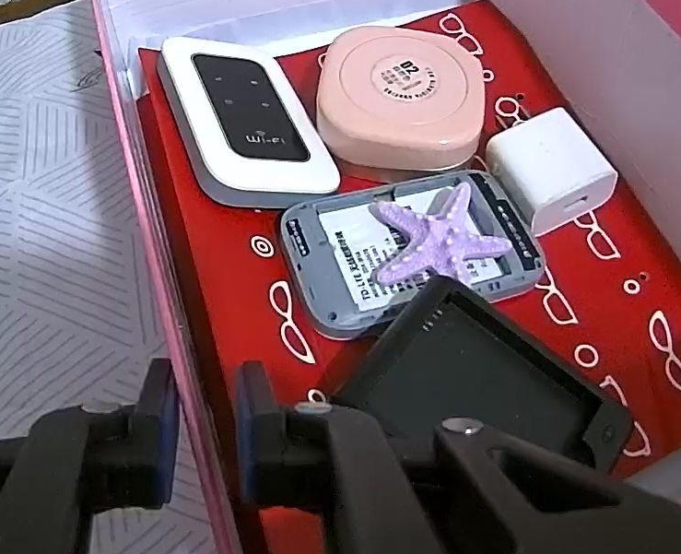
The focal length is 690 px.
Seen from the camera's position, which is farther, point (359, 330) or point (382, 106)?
point (382, 106)

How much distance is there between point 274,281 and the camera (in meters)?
0.253

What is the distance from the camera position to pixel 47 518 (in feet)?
0.214

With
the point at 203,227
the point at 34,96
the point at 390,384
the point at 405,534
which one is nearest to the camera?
the point at 405,534

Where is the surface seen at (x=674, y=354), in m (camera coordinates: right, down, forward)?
(0.134, 0.032, 0.250)

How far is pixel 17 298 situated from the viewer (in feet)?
0.895

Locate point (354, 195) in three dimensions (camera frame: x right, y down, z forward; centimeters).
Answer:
(0.6, -3.2, 27.6)

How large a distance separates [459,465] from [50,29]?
1.240 ft

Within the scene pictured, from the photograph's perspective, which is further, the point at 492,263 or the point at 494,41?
the point at 494,41

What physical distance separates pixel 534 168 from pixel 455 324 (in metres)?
0.081

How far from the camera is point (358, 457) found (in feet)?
0.283

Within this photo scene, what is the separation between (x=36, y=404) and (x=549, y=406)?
191mm

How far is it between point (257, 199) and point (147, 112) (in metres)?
0.073

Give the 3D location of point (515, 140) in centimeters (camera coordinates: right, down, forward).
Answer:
(7.5, -5.6, 28.1)

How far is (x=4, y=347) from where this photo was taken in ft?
0.855

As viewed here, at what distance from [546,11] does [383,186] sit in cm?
12.9

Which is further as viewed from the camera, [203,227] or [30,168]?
[30,168]

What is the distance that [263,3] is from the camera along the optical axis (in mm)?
330

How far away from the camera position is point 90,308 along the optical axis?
10.68 inches

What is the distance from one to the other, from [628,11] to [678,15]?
0.031 metres

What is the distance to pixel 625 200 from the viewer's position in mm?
289

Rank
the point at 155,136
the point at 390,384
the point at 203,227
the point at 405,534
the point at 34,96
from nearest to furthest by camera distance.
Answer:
1. the point at 405,534
2. the point at 390,384
3. the point at 203,227
4. the point at 155,136
5. the point at 34,96

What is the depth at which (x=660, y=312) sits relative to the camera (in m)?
0.260
